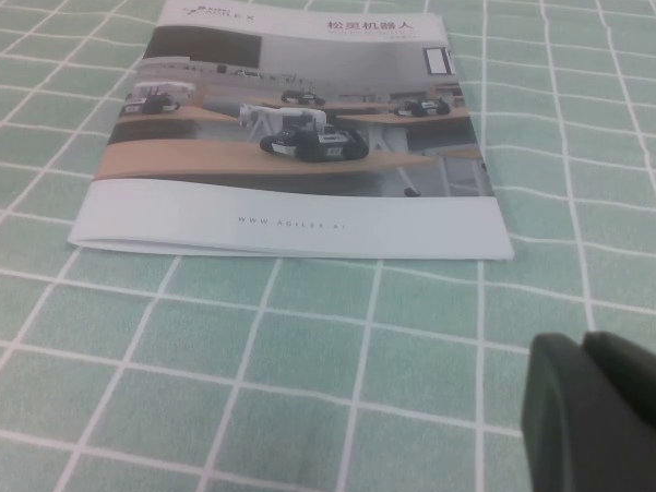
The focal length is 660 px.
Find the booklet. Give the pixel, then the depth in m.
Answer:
(294, 133), 0.388 m

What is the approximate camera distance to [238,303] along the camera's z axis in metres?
0.293

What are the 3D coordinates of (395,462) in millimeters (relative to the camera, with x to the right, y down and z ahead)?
(24, 78, 237)

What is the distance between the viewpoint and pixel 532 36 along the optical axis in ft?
1.669

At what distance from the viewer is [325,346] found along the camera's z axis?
27.6 centimetres

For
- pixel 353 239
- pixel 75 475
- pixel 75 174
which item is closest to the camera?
pixel 75 475

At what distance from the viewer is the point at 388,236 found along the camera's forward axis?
325 millimetres

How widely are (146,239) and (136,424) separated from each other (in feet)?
0.323

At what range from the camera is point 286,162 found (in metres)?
0.367

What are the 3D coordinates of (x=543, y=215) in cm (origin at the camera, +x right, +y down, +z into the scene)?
(11.1, -1.6, 34.4)

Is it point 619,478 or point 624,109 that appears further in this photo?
point 624,109

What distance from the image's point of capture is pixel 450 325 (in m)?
0.286

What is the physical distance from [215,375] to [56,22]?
373 millimetres

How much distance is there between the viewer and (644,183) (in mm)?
368

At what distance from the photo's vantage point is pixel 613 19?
1.765 ft

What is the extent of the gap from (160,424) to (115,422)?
17 millimetres

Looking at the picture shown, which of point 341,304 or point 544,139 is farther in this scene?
point 544,139

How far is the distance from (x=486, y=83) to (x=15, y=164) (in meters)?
0.299
